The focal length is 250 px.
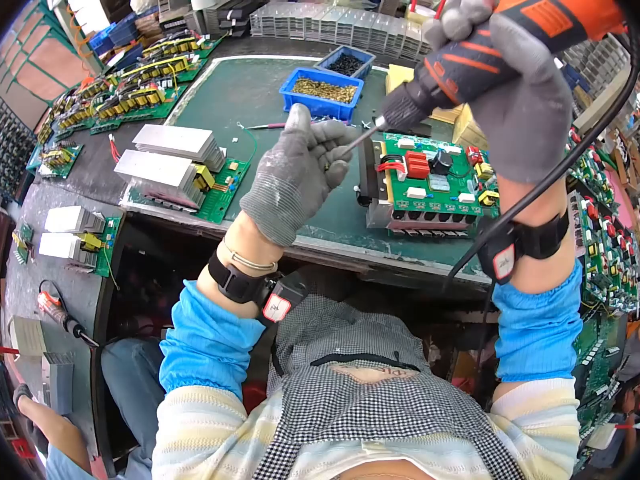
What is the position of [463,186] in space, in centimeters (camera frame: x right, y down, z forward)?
(20.4, -7.5, 30.0)

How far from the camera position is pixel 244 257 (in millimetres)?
235

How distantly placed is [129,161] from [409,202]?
0.439 meters

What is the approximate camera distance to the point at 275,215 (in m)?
0.220

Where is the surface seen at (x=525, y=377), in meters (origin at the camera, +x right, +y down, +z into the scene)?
(0.211, 0.143, 0.154)

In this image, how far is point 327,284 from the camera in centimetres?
58.5

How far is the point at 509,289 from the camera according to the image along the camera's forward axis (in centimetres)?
21.3

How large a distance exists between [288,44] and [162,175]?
55.2 cm

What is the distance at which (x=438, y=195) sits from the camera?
0.950ft

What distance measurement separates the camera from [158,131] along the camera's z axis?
0.331 metres

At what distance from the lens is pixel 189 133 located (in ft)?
1.067

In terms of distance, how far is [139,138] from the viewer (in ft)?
1.077

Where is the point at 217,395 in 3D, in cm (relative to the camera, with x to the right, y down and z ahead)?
(-10.2, 15.6, 19.3)

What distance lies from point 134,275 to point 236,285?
2.801 ft

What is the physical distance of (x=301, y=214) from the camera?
0.785ft

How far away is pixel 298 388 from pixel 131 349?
1.359ft

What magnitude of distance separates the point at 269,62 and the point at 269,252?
0.555 m
